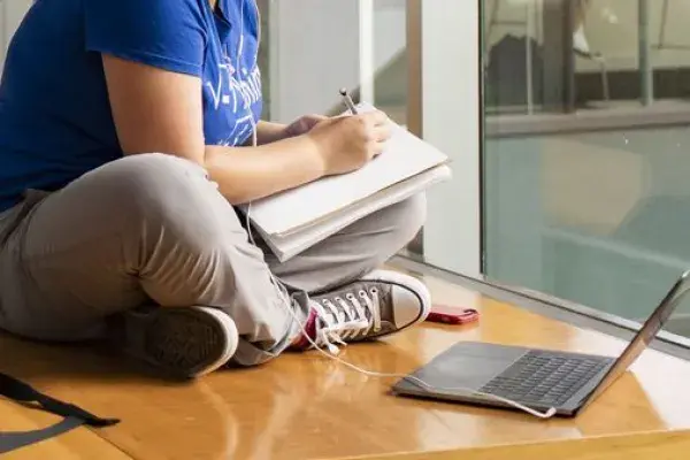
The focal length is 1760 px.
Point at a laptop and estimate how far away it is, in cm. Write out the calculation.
Position in the image: (530, 369)
Edge pixels: (395, 392), (684, 293)
Size in pixels = sqrt((684 - 395)^2 + (392 - 293)^2) = 305 px
Physical size: about 35.3 cm
Depth = focal length * physical size / size in pixels = 1760 * 35.3 / 305 = 203.7 cm
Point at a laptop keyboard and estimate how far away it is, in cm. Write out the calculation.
Position in the image: (544, 378)
Edge pixels: (480, 390), (608, 362)
Size in pixels = sqrt((608 - 480)^2 + (390 - 362)^2) = 131 px
Physical size: about 15.2 cm
Depth = focal length * physical size / size in pixels = 1760 * 15.2 / 131 = 204.2 cm
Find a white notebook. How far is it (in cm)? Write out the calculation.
Position in the image: (347, 194)
Edge pixels: (262, 234), (439, 151)
Size in pixels = sqrt((439 - 262)^2 + (234 - 151)^2) = 195 px
Physical size: about 25.0 cm
Depth = focal length * physical size / size in pixels = 1760 * 25.0 / 195 = 225.6 cm
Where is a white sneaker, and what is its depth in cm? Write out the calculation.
Position in the image: (366, 309)
Edge pixels: (294, 344), (428, 290)
Size in pixels = sqrt((428 - 294)^2 + (344 - 290)^2) = 144 px
Physical size: about 18.6 cm
Depth = focal length * physical size / size in pixels = 1760 * 18.6 / 144 = 227.3 cm
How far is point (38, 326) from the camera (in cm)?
220.0
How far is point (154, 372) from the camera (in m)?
2.082
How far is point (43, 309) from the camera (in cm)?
216.8
